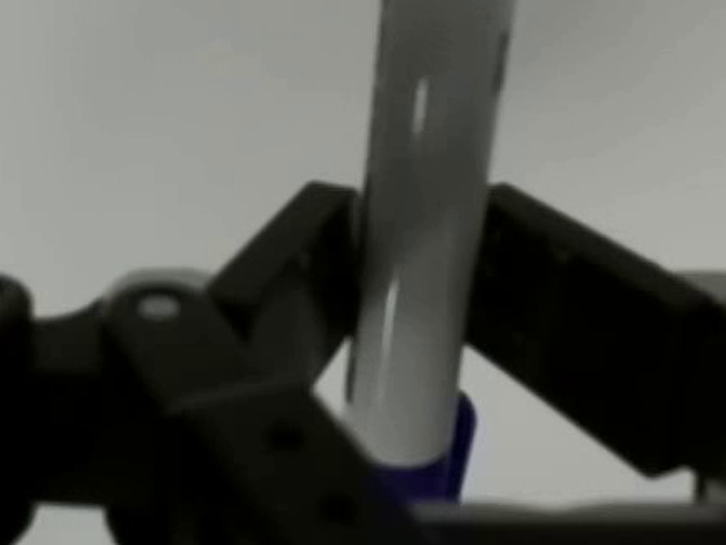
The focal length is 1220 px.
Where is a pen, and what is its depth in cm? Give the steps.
Pixel: (437, 110)
Endpoints: (370, 114), (495, 131)
Apparent span = √((495 − 370)² + (131 − 114)²) = 126 px
Actual span ≈ 1.6 cm
Depth = focal length × actual span / apparent span = 1220 × 1.6 / 126 = 15.5 cm
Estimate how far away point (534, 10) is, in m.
0.315
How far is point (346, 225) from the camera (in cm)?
14.6
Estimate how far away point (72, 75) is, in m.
0.338
